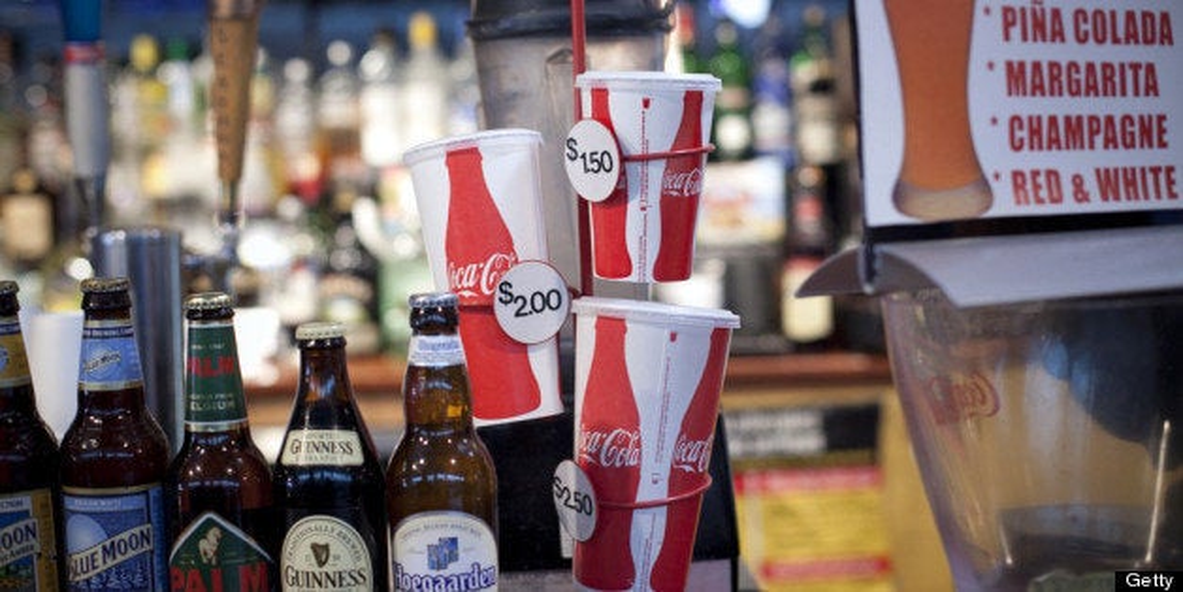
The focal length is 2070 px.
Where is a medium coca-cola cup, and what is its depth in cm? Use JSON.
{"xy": [479, 253], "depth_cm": 128.6}
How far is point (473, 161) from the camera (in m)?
1.278
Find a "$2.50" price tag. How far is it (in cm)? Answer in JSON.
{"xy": [575, 500], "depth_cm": 127.1}
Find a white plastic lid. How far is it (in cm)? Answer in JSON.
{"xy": [654, 312], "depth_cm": 123.8}
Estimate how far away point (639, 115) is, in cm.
127.2
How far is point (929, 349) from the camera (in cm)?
127.7
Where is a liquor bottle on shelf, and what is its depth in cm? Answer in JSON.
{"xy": [807, 261], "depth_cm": 310.5}
